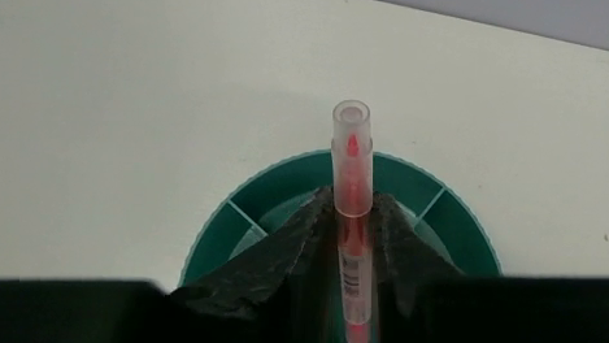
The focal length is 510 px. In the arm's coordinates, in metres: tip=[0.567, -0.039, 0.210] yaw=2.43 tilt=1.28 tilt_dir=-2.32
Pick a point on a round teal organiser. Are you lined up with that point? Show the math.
Round teal organiser: pixel (466, 220)
Spot straight below the gripper: (332, 284)
Gap right in the image ≈ 0.061 m
Gap up in the image ≈ 0.020 m
Image right, in the arm's axes = (cos(yaw), sin(yaw)) = (cos(2.43), sin(2.43)) = (-0.757, 0.653)
Image up, in the arm's axes = (-sin(yaw), cos(yaw)) = (-0.653, -0.757)
Move = gap right × image right + gap up × image up = 0.061 × (-0.757, 0.653) + 0.020 × (-0.653, -0.757) = (-0.059, 0.025) m
Target = tip + move = (0.567, -0.039) + (-0.059, 0.025) = (0.508, -0.014) m
Length of the move = √((-0.059)² + 0.025²) = 0.064 m
Lined up (within 0.02 m)? 0.064 ≥ 0.02, so no
